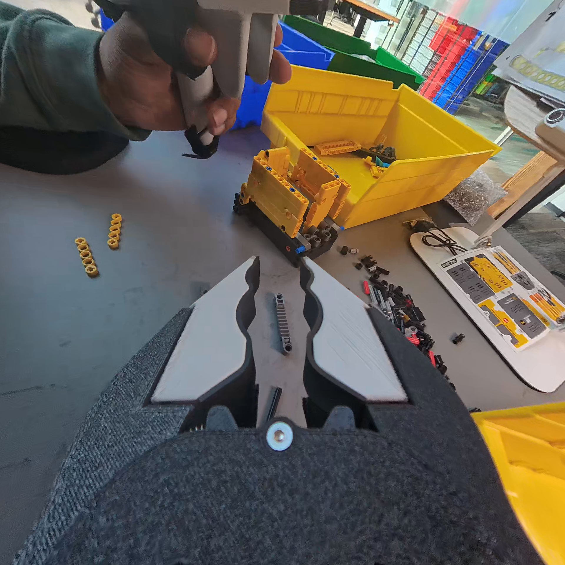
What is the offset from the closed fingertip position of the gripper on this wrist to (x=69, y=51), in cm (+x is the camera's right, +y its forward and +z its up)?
(-16.1, 2.6, 16.0)

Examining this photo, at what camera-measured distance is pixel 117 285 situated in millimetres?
189

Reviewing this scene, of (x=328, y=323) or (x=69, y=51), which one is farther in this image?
(x=69, y=51)

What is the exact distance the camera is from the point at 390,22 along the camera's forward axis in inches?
96.53

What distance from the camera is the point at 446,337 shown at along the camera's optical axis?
25.3cm

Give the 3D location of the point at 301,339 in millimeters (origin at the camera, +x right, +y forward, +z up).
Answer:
(17, 207, -49)

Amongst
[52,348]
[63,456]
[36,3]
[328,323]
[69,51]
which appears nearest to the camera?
[328,323]

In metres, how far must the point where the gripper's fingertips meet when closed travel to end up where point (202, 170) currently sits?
0.222

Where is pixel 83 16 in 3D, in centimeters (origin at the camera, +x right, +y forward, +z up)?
(-169.8, 202.5, 227.2)

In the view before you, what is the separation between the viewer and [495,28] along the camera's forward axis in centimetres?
306.0

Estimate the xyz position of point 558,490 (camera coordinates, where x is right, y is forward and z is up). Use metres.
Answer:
(0.220, 0.189, -0.166)

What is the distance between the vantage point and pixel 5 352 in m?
0.147

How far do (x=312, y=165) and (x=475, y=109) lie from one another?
6.157 m

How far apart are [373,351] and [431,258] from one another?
0.302 m

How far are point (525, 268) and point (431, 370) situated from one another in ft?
1.551

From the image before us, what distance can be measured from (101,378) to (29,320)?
66 millimetres

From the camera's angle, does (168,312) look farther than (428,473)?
Yes

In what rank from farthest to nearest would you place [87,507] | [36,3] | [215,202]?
[36,3] > [215,202] > [87,507]

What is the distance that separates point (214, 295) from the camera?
0.101 meters

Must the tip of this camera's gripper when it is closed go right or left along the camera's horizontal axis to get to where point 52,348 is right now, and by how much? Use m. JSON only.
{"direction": "left", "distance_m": 0.150}

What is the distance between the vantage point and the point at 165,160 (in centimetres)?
29.3

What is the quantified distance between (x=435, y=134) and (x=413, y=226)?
0.200 m

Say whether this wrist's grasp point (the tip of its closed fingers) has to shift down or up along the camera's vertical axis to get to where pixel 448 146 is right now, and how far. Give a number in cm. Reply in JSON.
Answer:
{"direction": "up", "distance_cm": 21.6}

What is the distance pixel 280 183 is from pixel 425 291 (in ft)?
0.706

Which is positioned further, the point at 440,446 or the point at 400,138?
the point at 400,138

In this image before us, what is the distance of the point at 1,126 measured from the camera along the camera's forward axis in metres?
0.221

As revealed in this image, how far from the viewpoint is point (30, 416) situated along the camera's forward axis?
13.4 centimetres
